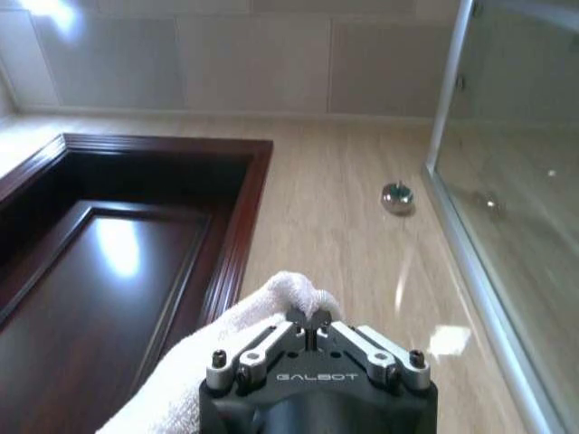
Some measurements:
Which of these two is further from the camera: the surface at [393, 141], the surface at [94, 90]?
surface at [94, 90]
Guess how far the surface at [194, 44] is from the lens. (Unit: cm) Number only.
115.2
How far does the surface at [94, 90] sit from the surface at [194, 44] in cm? Number only.
49.3
Let me know the depth of the surface at [33, 330]. (Unit: cm) Number only.
72.0
How far is the surface at [362, 32] from me, looking through this camera in cm? Number only.
108.9
Give the depth of the surface at [110, 146] relative to the camera. (Unit: cm) Number only.
105.2
What's the range from the camera to the surface at [277, 164] in cm? Number only.
100.4
If you stretched a string from the surface at [33, 330] straight to the surface at [110, 146], how long would it be in cm? Number only.
52.3
